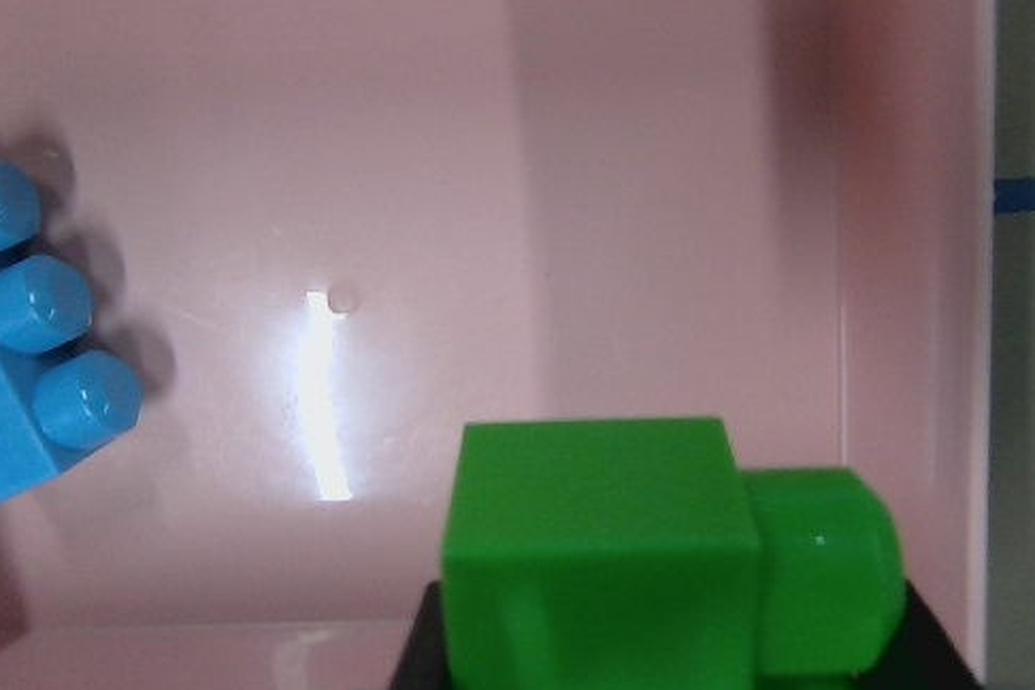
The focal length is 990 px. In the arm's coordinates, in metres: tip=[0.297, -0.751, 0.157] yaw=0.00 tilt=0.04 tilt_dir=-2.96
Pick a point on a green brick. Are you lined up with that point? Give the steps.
Green brick: at (612, 580)
Going straight down, the gripper lands at: (665, 629)
Offset right in the picture ≈ -0.008 m
Offset up in the picture ≈ 0.027 m
Picture right, in the arm's axes = (cos(yaw), sin(yaw)) = (cos(0.00), sin(0.00)) = (1.000, 0.000)
Picture up, in the arm's axes = (-sin(yaw), cos(yaw)) = (0.000, 1.000)
Move = offset right · picture right + offset up · picture up = -0.008 · (1.000, 0.000) + 0.027 · (0.000, 1.000) = (-0.008, 0.027) m
New position = tip + move = (0.297, -0.751) + (-0.008, 0.027) = (0.289, -0.724) m
Length of the move = √((-0.008)² + 0.027²) = 0.028 m
Lined up (within 0.02 m)? 0.028 ≥ 0.02, so no
